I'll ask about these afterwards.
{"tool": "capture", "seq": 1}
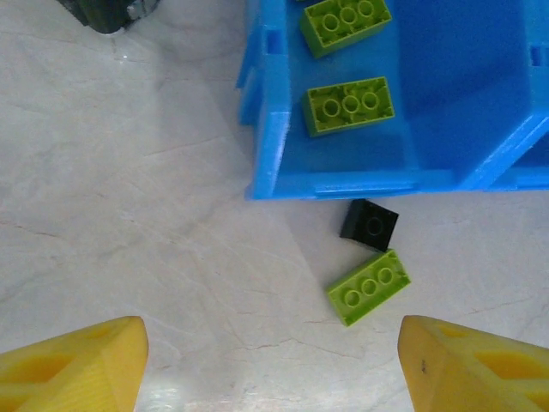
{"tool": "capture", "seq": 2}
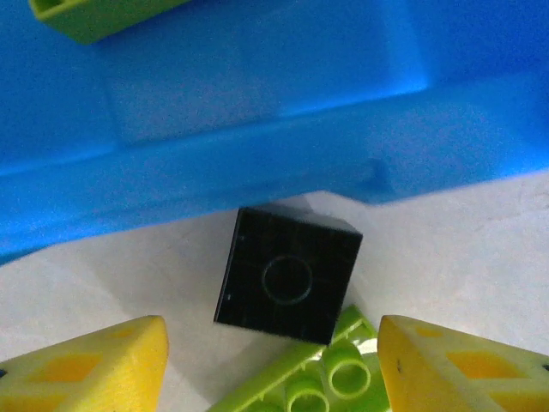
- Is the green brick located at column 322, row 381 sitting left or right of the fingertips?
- Right
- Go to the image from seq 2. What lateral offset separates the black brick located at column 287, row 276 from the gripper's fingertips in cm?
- Right 0.4 cm
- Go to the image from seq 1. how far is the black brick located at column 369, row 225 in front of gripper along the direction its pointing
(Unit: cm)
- Around 15.1 cm
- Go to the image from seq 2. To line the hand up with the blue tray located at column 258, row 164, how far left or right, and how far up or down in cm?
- Left 0.2 cm, then up 5.6 cm
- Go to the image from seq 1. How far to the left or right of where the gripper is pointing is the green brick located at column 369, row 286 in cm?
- Right 7.8 cm
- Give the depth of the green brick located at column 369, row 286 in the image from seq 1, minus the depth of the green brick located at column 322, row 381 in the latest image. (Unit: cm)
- 15.7 cm
